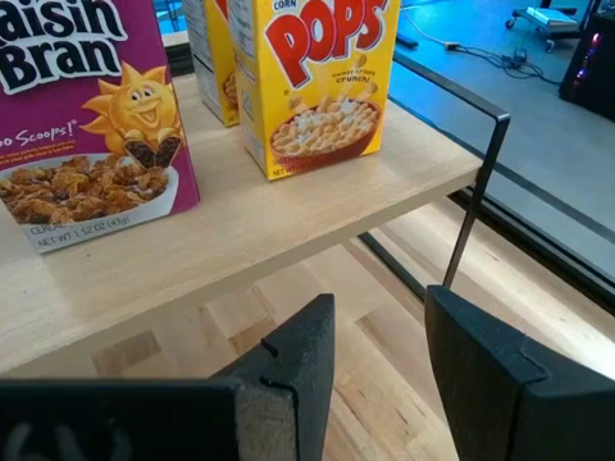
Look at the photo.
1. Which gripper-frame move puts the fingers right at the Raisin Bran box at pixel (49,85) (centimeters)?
left 11.4 cm; up 5.3 cm; forward 5.8 cm
